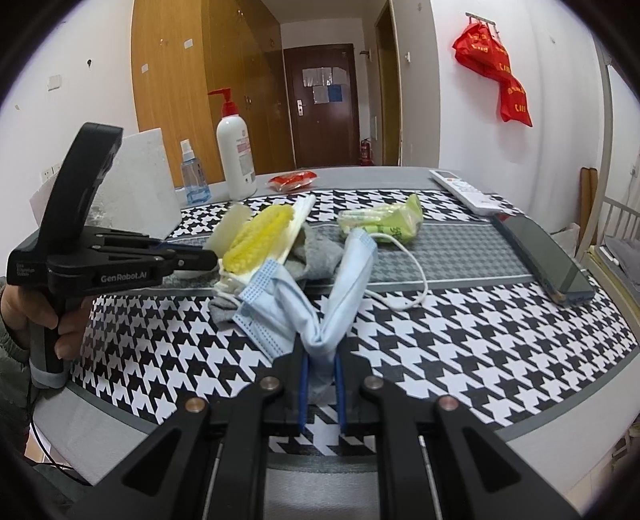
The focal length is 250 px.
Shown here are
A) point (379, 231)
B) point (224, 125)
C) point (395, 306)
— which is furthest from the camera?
point (224, 125)

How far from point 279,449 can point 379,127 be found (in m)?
3.115

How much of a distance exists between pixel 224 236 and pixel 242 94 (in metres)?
1.968

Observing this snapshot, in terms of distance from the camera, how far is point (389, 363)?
133 millimetres

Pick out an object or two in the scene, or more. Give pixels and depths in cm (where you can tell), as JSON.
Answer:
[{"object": "houndstooth cloth", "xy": [480, 332], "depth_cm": 13.9}, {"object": "light blue face mask", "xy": [342, 307], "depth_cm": 10.8}, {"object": "grey sock", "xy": [316, 256], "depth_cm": 16.2}, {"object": "yellow net", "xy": [260, 238]}, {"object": "white foam sheet", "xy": [230, 228], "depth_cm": 20.2}]

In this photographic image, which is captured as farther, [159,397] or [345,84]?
[345,84]

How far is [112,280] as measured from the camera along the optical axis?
0.346 feet

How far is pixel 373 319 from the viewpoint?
162 millimetres

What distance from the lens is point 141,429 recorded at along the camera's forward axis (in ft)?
0.315

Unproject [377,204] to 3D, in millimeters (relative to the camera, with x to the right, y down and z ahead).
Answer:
(79, -94, 323)

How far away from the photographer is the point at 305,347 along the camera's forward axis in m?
0.100

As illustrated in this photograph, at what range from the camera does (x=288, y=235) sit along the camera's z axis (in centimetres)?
16.4

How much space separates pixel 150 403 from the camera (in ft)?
0.369

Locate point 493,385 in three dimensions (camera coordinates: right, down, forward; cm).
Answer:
(10.2, 6.7, 10.6)

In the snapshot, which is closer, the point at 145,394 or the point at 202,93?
the point at 145,394

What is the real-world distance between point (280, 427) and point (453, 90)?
145.2 cm

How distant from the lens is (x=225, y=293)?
0.163 m

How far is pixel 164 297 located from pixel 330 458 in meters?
0.198
